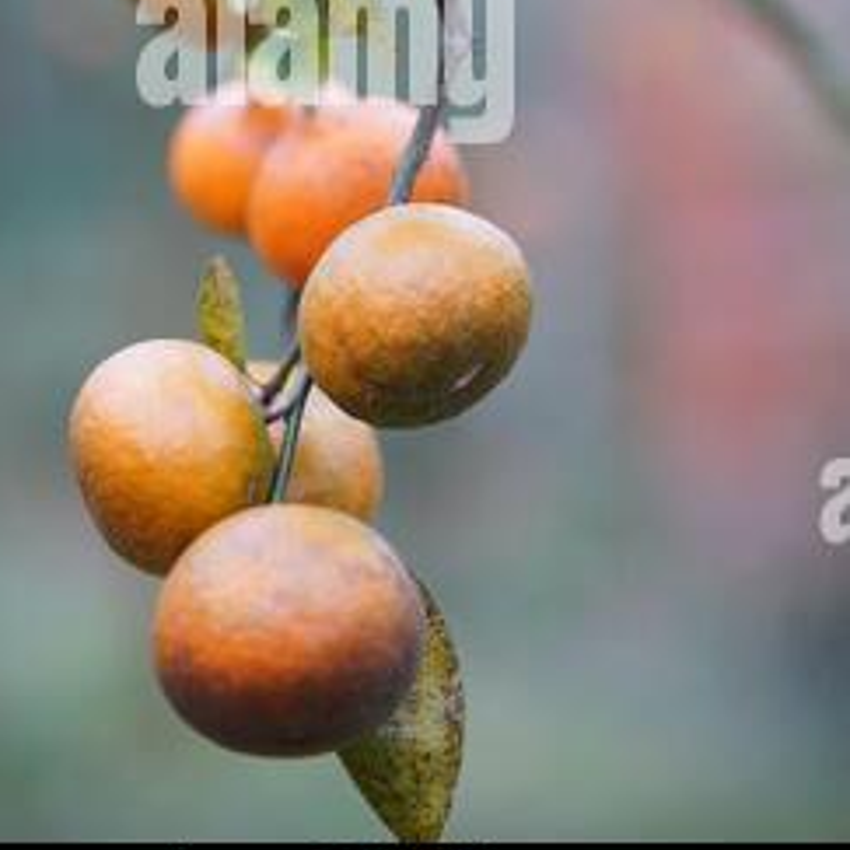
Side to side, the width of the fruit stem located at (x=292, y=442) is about 3 mm.
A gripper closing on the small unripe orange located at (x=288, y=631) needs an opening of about 54 mm.
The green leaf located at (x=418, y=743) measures 23 mm across.
